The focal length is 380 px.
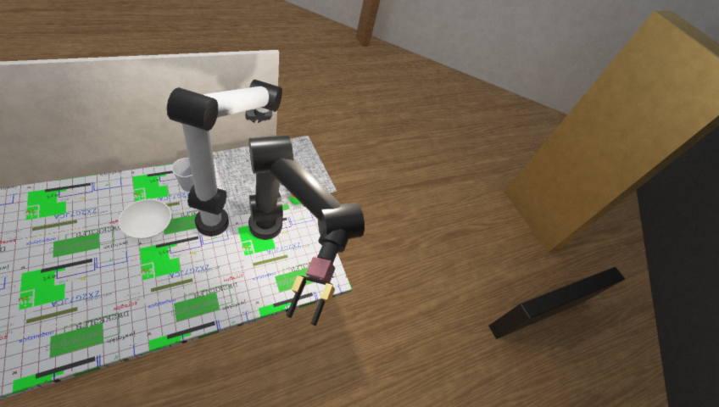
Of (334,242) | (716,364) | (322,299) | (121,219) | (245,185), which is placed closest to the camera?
(322,299)

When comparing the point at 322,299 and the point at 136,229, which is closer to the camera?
the point at 322,299

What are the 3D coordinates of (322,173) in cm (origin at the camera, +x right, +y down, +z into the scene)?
(-16.0, -13.1, 163.4)

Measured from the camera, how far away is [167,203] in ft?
4.583

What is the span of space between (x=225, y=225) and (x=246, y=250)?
0.118 meters

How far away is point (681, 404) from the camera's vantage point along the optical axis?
1.975m

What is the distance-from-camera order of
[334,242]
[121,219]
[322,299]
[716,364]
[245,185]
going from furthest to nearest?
1. [716,364]
2. [245,185]
3. [121,219]
4. [334,242]
5. [322,299]

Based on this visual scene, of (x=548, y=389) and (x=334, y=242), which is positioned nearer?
(x=334, y=242)

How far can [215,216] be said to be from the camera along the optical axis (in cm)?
131.0

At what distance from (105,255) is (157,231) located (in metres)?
0.167

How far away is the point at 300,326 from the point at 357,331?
291 millimetres

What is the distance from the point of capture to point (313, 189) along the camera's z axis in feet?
3.199

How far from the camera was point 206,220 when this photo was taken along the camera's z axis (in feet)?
4.294

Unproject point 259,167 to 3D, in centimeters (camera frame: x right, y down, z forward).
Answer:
(-25.7, -9.3, 97.0)

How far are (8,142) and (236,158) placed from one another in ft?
3.020

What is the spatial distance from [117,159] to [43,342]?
3.264 ft

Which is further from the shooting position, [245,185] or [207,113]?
[245,185]

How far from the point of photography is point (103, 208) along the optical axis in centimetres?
133.7

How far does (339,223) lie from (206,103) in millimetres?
448

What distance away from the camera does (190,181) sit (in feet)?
4.569

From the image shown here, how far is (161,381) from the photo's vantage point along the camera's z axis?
64.34 inches

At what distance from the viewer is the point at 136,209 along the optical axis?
4.371 feet

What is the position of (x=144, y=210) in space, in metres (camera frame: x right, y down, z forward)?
(-0.770, 0.026, 1.348)
